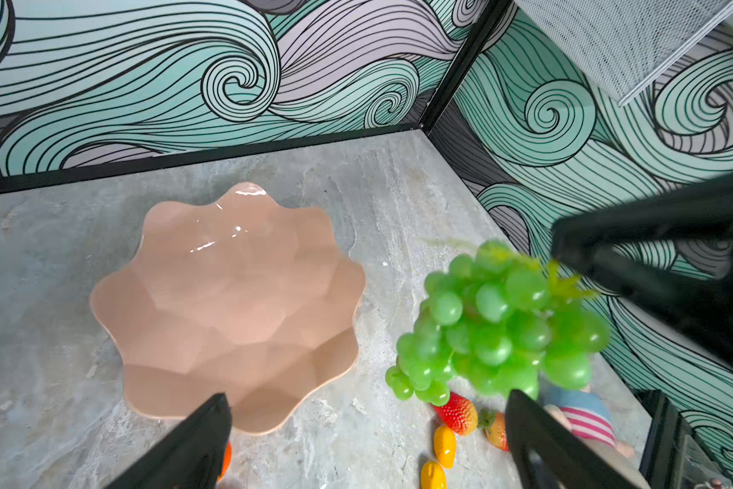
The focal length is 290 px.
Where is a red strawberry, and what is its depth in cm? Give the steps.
Pixel: (458, 413)
Edges: (445, 423), (473, 404)
Apparent size = √((473 − 445)² + (423 − 404)²) = 34 px
True size ≈ 4.1 cm
Distance from the camera = focal length × true size ÷ apparent size = 290 × 4.1 ÷ 34 = 35.0 cm
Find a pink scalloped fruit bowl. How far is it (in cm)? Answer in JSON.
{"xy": [225, 310], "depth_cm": 33.8}
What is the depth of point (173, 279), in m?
0.313
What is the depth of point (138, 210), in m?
0.358
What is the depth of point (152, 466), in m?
0.064
